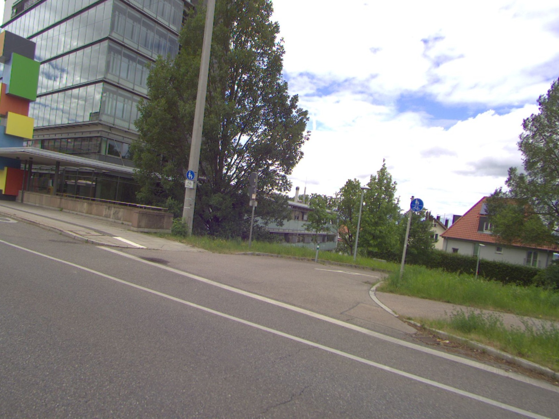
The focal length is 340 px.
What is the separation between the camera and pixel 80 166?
24.8 m

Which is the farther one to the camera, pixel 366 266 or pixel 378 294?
pixel 366 266

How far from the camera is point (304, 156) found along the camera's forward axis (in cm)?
2404

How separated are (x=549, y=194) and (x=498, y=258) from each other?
20137mm

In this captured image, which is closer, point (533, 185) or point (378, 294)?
point (378, 294)

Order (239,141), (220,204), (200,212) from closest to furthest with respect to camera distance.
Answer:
1. (220,204)
2. (200,212)
3. (239,141)

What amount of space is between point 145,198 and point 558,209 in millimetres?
31089

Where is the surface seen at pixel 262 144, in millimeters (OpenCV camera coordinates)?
(-895, -3281, 18042)

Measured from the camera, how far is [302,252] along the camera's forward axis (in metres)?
16.2

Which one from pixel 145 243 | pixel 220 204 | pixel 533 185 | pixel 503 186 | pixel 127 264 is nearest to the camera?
pixel 127 264

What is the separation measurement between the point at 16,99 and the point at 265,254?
24836 millimetres

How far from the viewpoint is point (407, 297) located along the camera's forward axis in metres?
9.51

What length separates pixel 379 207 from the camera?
1102 inches

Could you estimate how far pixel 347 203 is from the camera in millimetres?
32387

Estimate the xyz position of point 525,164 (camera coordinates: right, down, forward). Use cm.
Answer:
(2222, -384, 3256)

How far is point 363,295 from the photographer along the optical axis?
907 cm

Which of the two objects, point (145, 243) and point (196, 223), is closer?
point (145, 243)

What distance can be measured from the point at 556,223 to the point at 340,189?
17.7 metres

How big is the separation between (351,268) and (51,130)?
31504 mm

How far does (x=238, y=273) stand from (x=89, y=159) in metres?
19.3

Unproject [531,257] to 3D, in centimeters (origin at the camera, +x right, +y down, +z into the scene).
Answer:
(3114, 578, 4436)

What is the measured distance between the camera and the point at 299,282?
941cm

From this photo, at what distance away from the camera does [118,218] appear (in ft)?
58.6
